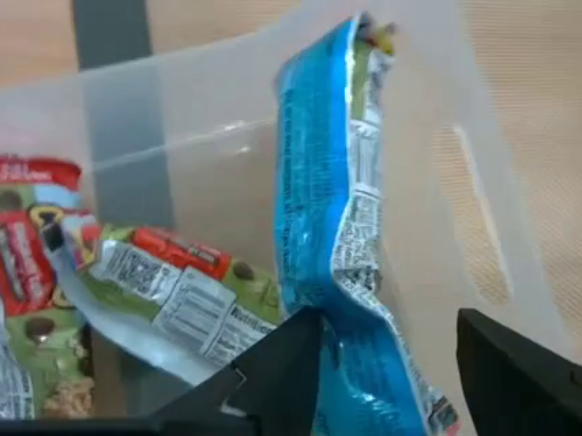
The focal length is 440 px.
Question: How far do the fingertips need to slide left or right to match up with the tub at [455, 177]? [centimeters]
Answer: right: 4.0

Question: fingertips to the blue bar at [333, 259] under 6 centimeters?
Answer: yes

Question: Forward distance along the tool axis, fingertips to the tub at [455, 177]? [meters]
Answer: 0.110

